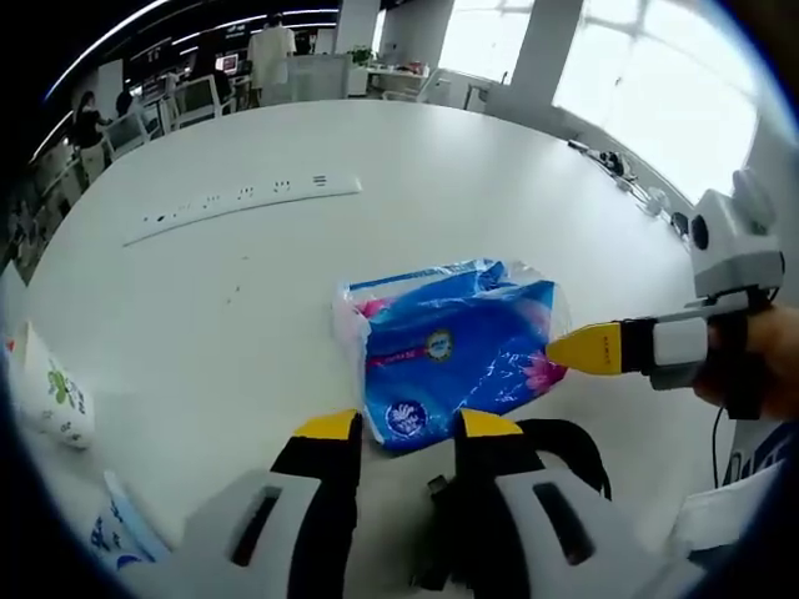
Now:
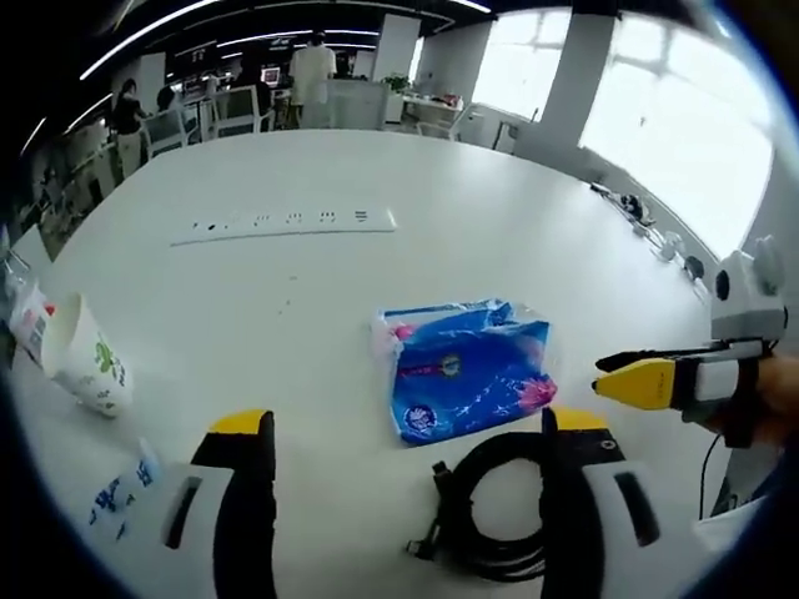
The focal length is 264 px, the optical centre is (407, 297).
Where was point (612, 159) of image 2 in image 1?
[588, 118]
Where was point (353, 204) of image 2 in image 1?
[312, 169]
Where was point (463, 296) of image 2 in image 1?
[443, 259]
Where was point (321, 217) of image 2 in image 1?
[275, 187]
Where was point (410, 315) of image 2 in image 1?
[381, 285]
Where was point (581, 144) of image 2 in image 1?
[554, 103]
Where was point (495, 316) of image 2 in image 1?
[485, 278]
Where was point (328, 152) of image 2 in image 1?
[287, 125]
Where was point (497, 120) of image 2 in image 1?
[466, 84]
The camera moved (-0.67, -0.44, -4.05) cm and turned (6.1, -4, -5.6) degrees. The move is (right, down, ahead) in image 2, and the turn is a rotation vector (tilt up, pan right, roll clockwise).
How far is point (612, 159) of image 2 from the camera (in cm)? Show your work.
In image 1: (588, 118)
Lens distortion: too large to triangulate
Depth ≈ 153.6 cm
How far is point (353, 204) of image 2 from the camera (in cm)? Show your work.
In image 1: (312, 169)
Lens distortion: too large to triangulate
Depth ≈ 34.0 cm
